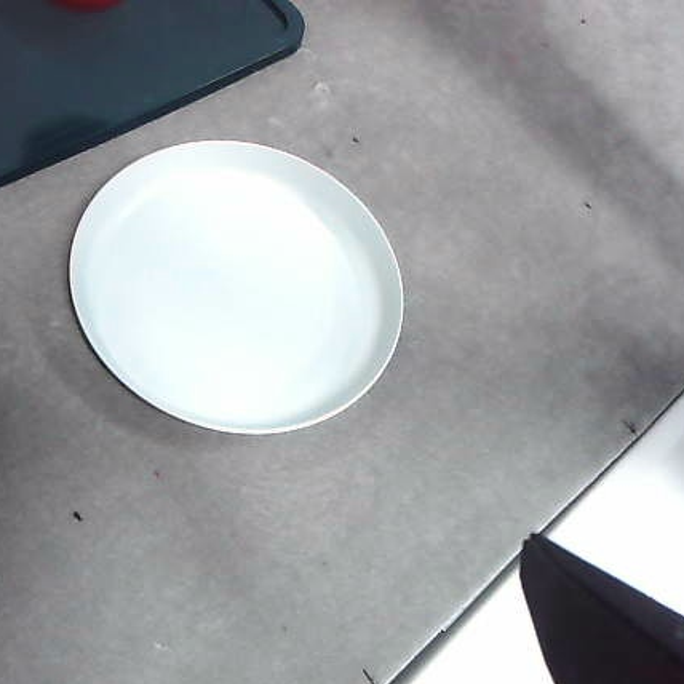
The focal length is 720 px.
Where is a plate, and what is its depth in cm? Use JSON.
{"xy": [237, 283], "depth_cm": 42.1}
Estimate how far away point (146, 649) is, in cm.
33.6
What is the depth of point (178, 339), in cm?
39.9
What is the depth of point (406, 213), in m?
0.47
